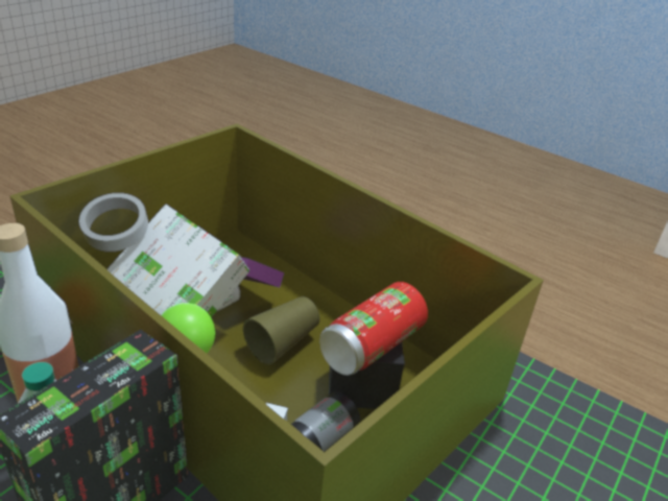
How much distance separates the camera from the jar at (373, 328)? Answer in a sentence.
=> The camera depth at the jar at (373, 328) is 789mm.
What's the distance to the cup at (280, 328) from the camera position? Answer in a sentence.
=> Measured from the camera, the cup at (280, 328) is 913mm away.
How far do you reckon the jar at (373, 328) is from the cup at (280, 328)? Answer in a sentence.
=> The distance from the jar at (373, 328) to the cup at (280, 328) is 177mm.
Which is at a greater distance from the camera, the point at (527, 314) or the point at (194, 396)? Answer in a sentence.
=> Of the point at (527, 314) and the point at (194, 396), the one farther from the camera is the point at (527, 314).
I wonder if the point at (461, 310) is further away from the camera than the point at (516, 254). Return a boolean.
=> false
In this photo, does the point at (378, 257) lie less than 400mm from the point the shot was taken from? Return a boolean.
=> false
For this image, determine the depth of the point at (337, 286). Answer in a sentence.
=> From the lens, the point at (337, 286) is about 1080mm away.
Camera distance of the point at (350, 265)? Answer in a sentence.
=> The camera depth at the point at (350, 265) is 1036mm.
